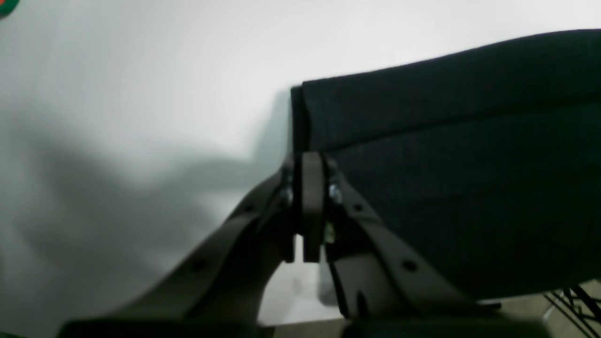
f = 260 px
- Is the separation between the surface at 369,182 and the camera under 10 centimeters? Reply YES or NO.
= NO
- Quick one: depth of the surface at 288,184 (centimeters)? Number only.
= 9.8
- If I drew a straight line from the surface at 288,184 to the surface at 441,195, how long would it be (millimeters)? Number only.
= 128
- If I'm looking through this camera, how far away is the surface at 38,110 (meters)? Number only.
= 0.235
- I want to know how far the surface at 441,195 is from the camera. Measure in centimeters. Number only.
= 17.7
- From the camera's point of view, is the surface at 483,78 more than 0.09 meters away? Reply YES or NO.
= YES
